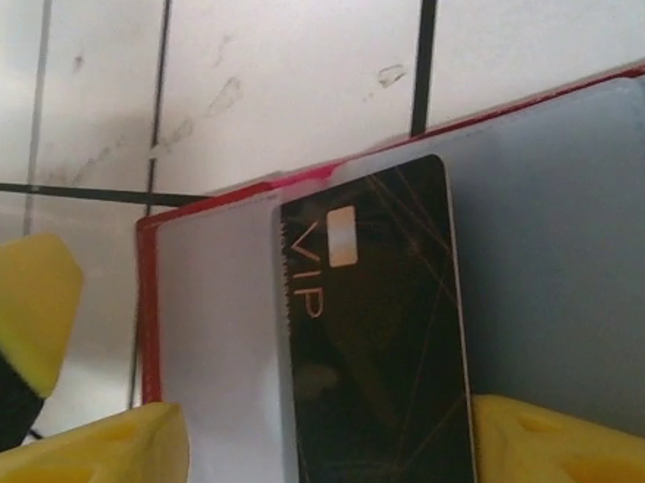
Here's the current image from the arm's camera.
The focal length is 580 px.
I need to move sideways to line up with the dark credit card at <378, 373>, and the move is 0.9 centimetres right.
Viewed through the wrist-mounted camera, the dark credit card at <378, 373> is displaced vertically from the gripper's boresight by 0.4 centimetres up.
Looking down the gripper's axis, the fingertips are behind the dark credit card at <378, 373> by 0.9 centimetres.
